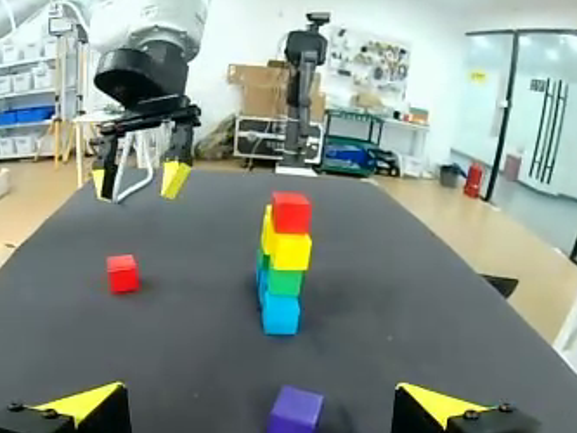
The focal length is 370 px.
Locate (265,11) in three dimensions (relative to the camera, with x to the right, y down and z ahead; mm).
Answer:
(-254, -2592, 4076)

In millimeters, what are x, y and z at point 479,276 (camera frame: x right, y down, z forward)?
(283, 81, 487)

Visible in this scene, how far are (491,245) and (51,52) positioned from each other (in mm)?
5257

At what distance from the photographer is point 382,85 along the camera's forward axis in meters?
4.607

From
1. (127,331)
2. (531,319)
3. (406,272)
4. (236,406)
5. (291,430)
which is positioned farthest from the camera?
(531,319)

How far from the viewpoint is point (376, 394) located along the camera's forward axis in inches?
10.35

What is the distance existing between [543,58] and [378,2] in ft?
7.190

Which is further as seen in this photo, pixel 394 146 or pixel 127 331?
pixel 394 146

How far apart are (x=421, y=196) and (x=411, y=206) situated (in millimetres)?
499

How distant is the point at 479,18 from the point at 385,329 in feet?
18.213

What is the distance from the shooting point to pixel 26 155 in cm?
395.9

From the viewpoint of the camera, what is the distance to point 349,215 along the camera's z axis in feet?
2.201

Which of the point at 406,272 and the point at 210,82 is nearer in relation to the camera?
the point at 406,272

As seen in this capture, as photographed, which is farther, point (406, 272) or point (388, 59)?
point (388, 59)

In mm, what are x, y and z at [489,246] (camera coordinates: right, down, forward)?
(1723, 214, 2802)

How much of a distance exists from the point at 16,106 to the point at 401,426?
5.509 m

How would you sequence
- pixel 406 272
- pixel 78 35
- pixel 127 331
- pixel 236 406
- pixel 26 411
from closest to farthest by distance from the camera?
pixel 26 411 → pixel 236 406 → pixel 127 331 → pixel 406 272 → pixel 78 35

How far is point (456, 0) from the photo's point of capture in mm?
4130

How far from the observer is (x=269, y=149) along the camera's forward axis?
402.0 cm

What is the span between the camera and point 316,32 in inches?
104.73

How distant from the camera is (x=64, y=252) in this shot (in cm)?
41.9

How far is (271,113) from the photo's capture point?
413.3cm

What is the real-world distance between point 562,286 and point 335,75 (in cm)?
358.8
